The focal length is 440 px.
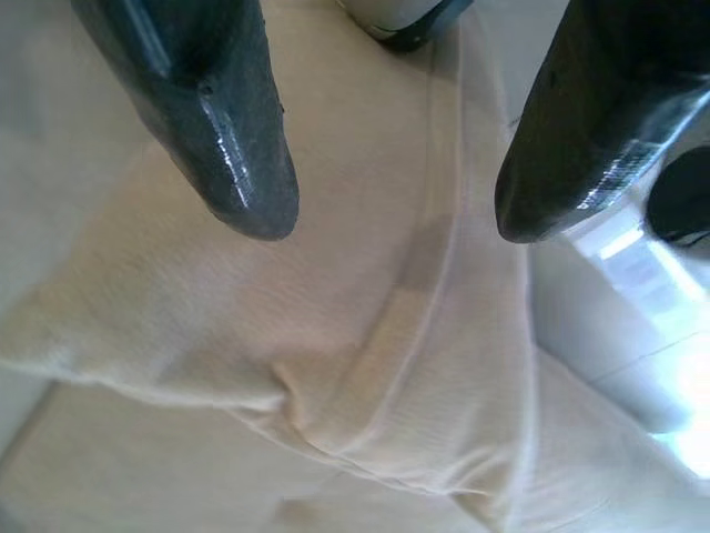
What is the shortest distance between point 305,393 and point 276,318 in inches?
1.05

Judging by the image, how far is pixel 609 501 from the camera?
45.6 cm

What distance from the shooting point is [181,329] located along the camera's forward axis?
13.1 cm

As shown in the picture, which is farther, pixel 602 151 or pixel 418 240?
pixel 418 240

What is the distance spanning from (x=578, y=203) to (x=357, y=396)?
0.327 feet

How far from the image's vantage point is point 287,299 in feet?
0.458

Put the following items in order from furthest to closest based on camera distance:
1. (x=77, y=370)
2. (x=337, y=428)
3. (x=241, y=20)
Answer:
(x=337, y=428) > (x=77, y=370) > (x=241, y=20)

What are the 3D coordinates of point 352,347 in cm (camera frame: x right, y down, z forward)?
(0.0, 2.5, 15.0)

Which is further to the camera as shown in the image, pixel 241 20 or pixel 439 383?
pixel 439 383

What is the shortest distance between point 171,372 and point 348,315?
5.8 centimetres

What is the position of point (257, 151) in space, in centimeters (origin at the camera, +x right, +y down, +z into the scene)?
(-1.5, -2.0, 7.1)

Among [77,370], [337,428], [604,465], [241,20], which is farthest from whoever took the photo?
[604,465]

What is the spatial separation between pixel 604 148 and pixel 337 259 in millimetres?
94

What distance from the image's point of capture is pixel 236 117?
62mm

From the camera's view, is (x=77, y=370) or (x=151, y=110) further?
(x=77, y=370)

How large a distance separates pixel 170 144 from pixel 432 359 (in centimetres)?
12.6

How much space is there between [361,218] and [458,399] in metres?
0.077

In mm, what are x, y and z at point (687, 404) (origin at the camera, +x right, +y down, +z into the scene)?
(692, 273, 900)

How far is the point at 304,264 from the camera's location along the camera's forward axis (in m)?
0.145

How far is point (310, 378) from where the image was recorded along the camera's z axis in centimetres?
14.2

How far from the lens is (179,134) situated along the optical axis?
6.1cm

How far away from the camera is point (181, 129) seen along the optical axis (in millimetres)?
60

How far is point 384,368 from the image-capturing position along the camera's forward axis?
15.6 centimetres
